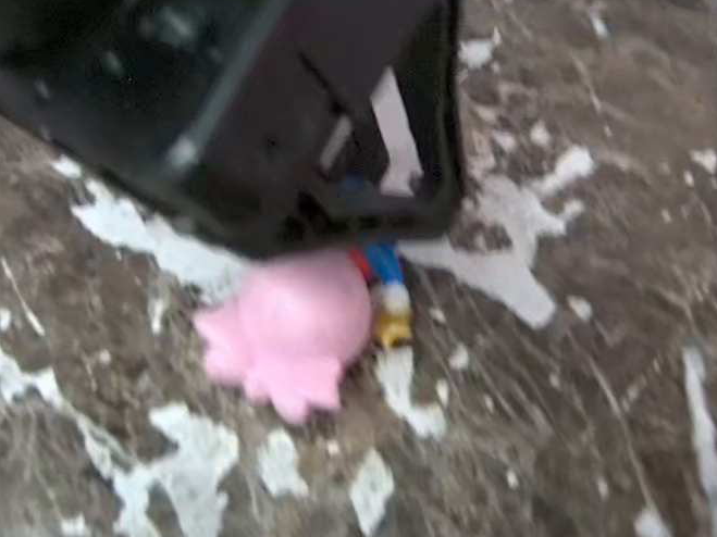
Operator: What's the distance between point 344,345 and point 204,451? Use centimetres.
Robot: 3.7cm
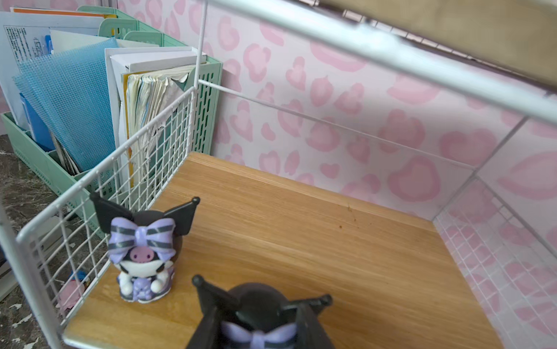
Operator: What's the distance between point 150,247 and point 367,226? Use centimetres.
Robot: 21.3cm
